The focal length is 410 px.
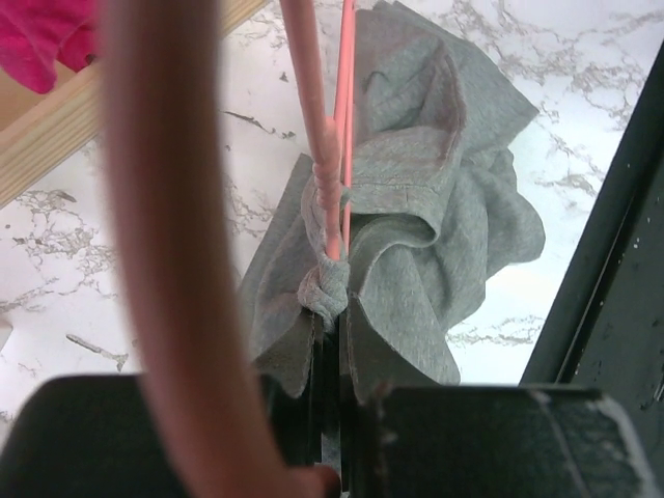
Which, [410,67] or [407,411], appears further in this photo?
[410,67]

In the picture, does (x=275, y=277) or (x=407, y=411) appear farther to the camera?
(x=275, y=277)

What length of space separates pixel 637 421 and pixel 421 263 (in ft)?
0.695

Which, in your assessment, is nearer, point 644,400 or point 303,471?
point 303,471

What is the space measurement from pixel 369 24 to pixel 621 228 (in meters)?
0.274

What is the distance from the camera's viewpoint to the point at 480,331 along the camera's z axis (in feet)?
1.107

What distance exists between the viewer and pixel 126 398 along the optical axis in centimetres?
3.4

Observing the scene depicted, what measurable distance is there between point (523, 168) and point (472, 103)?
0.239ft

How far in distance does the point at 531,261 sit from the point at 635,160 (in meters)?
0.132

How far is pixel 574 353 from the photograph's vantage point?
0.334 metres

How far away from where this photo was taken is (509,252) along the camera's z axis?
0.308 m

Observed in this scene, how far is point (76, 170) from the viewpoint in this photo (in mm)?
379

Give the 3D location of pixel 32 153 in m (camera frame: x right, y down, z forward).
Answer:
(-0.267, -0.085, 0.352)

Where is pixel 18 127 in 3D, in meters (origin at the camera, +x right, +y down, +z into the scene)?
(-0.262, -0.101, 0.330)

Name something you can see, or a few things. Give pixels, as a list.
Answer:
- hanger [313, 104]

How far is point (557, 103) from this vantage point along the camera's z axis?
36.2 centimetres

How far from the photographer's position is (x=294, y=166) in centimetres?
36.4

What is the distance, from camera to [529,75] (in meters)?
0.367
